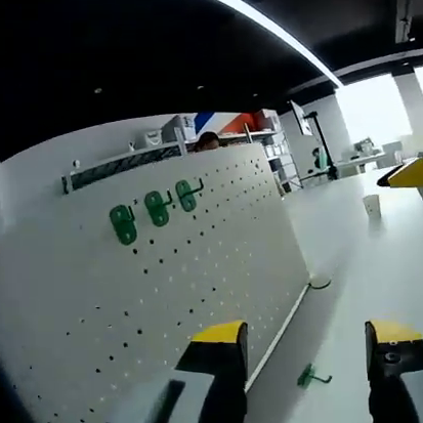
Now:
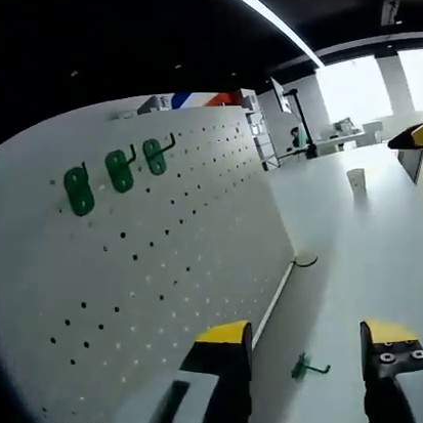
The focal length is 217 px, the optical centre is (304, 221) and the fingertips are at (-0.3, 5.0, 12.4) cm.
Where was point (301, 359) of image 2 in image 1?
[307, 369]
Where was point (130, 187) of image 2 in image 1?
[166, 222]
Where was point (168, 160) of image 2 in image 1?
[197, 199]
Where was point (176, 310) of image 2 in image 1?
[203, 323]
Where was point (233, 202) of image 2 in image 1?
[254, 231]
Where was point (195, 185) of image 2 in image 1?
[220, 218]
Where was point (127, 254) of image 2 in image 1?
[163, 277]
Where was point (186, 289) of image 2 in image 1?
[212, 305]
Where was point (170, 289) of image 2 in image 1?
[198, 305]
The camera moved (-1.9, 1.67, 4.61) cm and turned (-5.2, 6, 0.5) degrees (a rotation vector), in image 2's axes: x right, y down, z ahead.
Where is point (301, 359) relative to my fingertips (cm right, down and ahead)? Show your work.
Same point in image 1: (307, 369)
Lens distortion: too large to triangulate
Depth ≈ 25.3 cm
Right of the camera ≈ -0.4 cm
Down from the camera ≈ 18.9 cm
Offset = (right, down, depth) − fingertips = (-0.4, 18.9, 25.3) − (-0.3, 5.0, 12.4) = (-0.1, 13.9, 12.9) cm
Is that point where the fingertips would close? no
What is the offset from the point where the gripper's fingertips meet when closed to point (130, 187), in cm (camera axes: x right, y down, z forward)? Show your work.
Same point in image 1: (166, 222)
Lens distortion: too large to triangulate
Depth ≈ 16.5 cm
Right of the camera ≈ -17.5 cm
Down from the camera ≈ -3.3 cm
Offset = (right, down, depth) − fingertips = (-17.5, -3.3, 16.5) − (-0.3, 5.0, 12.4) = (-17.2, -8.3, 4.1) cm
Is that point where the fingertips would close? no
